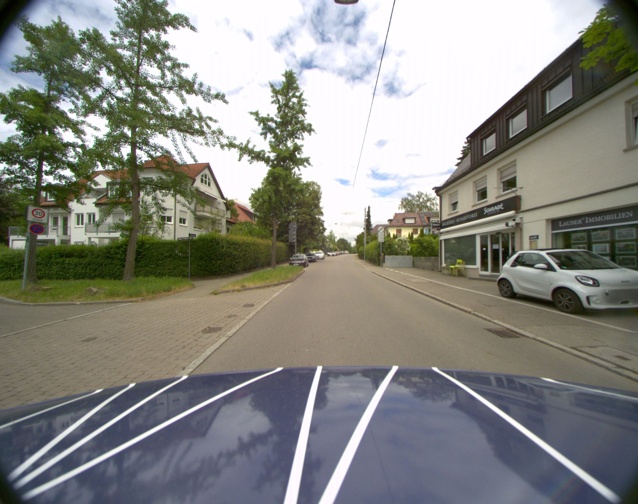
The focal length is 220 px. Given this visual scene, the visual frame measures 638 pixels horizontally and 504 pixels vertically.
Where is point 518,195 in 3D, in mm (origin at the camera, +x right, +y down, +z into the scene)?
(8982, -2684, 10155)

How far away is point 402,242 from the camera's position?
972 inches

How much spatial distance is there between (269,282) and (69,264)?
12.3 metres

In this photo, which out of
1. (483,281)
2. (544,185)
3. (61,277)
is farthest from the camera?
(61,277)

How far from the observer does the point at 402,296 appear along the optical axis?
9.09m

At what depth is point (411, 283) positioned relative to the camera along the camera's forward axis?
12.5m

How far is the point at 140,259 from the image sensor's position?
13.0 meters

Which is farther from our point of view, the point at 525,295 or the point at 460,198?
the point at 460,198

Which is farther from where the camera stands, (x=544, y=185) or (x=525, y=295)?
(x=544, y=185)

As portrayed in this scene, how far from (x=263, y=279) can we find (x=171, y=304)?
4.09m

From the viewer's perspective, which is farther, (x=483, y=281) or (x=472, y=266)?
(x=472, y=266)

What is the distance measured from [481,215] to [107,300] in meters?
17.1

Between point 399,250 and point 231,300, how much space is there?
20.4 metres

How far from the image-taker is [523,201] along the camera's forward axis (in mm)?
9889

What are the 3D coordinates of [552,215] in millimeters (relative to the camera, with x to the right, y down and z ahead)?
(8919, -1477, 8583)

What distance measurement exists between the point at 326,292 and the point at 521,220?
9269 mm

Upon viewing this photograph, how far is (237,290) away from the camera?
9.31m

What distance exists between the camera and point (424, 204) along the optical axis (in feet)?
217

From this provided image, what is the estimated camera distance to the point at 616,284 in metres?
4.96

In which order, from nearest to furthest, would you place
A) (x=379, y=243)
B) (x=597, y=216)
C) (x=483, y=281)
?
1. (x=597, y=216)
2. (x=483, y=281)
3. (x=379, y=243)

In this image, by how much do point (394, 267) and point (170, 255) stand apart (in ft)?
62.8

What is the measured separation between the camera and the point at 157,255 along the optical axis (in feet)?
42.6

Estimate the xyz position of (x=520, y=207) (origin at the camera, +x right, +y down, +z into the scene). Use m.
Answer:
(8.91, -2.08, 9.96)
